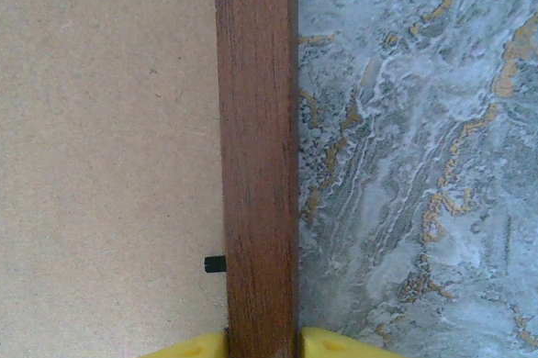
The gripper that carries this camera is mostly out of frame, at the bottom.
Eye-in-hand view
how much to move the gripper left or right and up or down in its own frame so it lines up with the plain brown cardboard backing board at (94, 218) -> 4.8 cm left, 2.6 cm up
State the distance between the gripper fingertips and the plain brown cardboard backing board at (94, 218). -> about 5.9 cm
